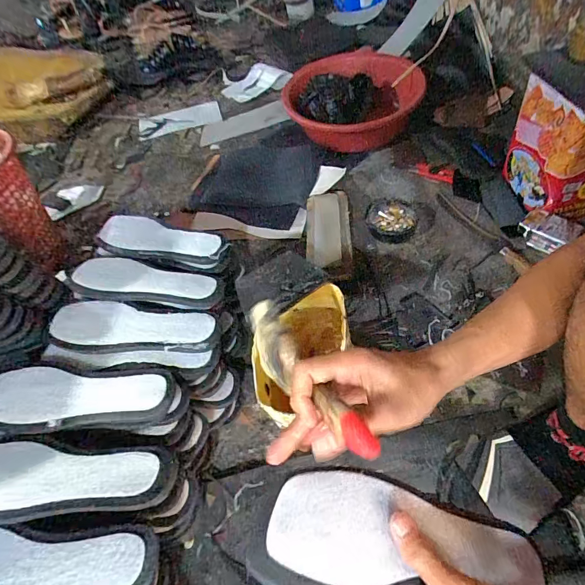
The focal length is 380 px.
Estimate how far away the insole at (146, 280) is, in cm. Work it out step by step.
Opposite edges: (68, 275), (223, 291)
Physical size ≈ 23.6 cm
Apparent size = √((223 − 68)² + (291 − 275)²) = 156 px
Distance = focal length × physical size ÷ apparent size = 380 × 23.6 ÷ 156 = 57.5 cm
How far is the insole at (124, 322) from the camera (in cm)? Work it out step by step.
Opposite edges: (49, 325), (219, 325)
Physical size ≈ 23.7 cm
Apparent size = 219 − 49 = 170 px
Distance = focal length × physical size ÷ apparent size = 380 × 23.7 ÷ 170 = 53.0 cm
